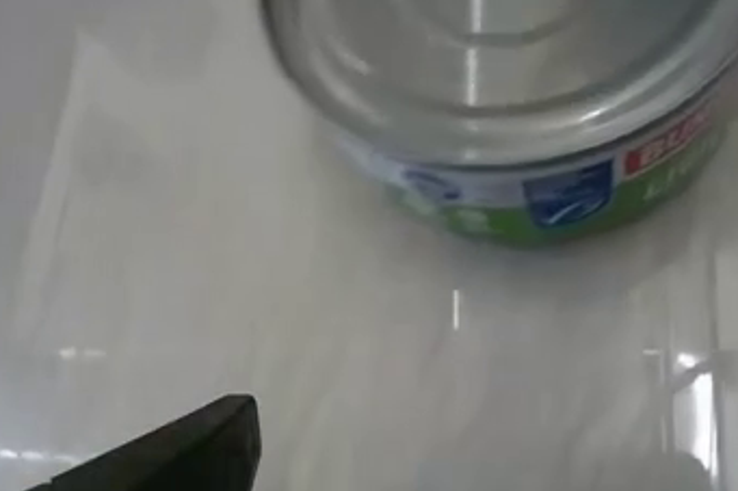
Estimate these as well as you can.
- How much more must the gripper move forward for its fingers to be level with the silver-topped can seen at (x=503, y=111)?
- 0.7 cm
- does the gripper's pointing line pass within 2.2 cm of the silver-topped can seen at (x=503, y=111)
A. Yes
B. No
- B
